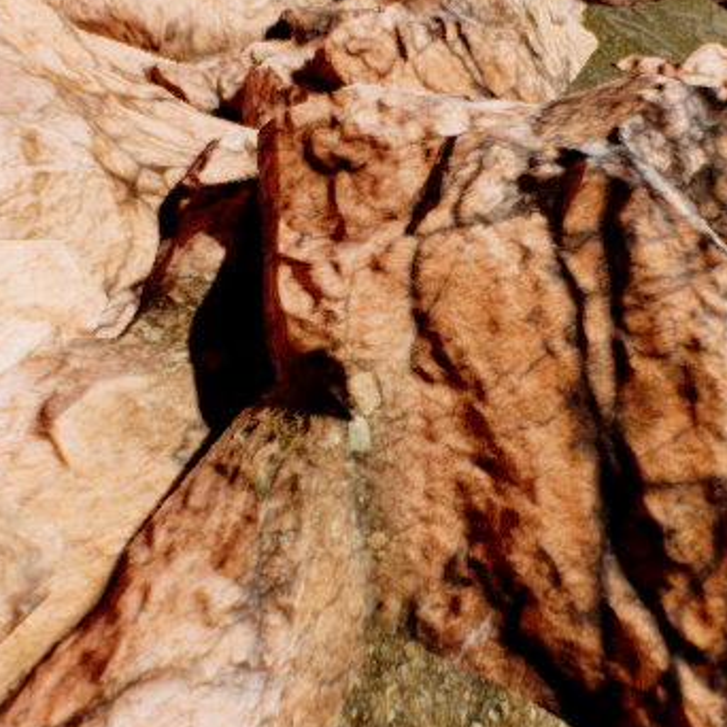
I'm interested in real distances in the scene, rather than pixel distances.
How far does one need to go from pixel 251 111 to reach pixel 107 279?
251 inches

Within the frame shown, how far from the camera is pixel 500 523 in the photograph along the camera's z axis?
891 centimetres

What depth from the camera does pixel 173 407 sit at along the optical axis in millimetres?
10998

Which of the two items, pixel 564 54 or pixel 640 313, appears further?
pixel 564 54

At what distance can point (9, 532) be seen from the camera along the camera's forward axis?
30.4ft

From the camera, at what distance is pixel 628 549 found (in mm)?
8295

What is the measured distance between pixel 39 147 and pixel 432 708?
34.8 feet

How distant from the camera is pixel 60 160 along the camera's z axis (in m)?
12.1

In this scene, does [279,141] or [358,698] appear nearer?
[358,698]

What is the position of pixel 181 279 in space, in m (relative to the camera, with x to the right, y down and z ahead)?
(-2.99, -1.49, 11.91)

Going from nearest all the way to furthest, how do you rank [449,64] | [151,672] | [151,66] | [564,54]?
[151,672] → [449,64] → [564,54] → [151,66]

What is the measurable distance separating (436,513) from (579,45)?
45.3 feet

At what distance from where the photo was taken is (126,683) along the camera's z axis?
819cm

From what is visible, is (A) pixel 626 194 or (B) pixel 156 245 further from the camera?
(B) pixel 156 245

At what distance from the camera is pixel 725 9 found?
17.1 meters

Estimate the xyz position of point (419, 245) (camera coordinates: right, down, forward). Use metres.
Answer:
(0.80, -1.66, 9.29)

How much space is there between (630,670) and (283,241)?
743 cm

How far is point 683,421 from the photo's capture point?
796 cm

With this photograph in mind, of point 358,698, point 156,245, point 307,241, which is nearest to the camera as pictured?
point 358,698

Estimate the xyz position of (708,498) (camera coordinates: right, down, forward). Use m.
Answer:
(4.12, 1.59, 7.89)

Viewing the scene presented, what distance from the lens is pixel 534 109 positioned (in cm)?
1094

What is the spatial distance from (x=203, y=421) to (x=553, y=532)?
550 cm

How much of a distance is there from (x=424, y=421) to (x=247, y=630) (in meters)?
3.11
